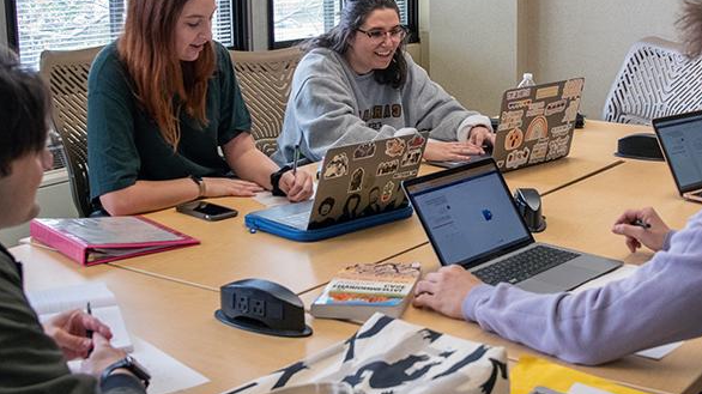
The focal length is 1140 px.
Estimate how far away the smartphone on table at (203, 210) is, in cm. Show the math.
Opposite edges: (175, 209), (238, 213)
True size ≈ 15.4 cm
Size in pixels = √((238 − 175)² + (213 − 209)²) = 63 px
Depth = focal length × true size ÷ size in pixels = 1140 × 15.4 ÷ 63 = 278.7 cm
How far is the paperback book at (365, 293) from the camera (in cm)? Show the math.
Opposite edges: (311, 303), (412, 295)
True size ≈ 17.8 cm
Size in pixels = √((412 − 311)² + (303 − 295)²) = 101 px
Depth = focal length × true size ÷ size in pixels = 1140 × 17.8 ÷ 101 = 200.9 cm
